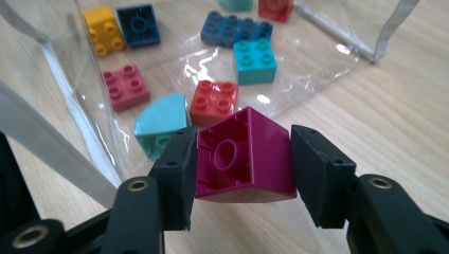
### Drag the magenta brick seen at <126, 88> horizontally toward the nearest side edge of the frame. Which of its sides is at the front, left or right?
(A) right (B) left
B

### In a NumPy image array indexed as img[row, col] with row 0 at the top, is the row index of the blue brick seen at <136, 17> larger than that of the turquoise block seen at <162, 119>?
(A) yes (B) no
B

### To slide the magenta block seen at <259, 157> away from the blue brick seen at <136, 17>, which way should I push it, left or right, from the camera's view?
(A) left (B) right
B

### In a horizontally flipped copy of this photo, which side of the blue brick seen at <136, 17> would the magenta block seen at <259, 157> be on: left or right?
(A) left (B) right
A

### Turn the image a quarter turn anticlockwise: which of the blue brick seen at <136, 17> or the magenta brick seen at <126, 88> is then nearer the right-hand edge?
(A) the magenta brick (B) the blue brick
A

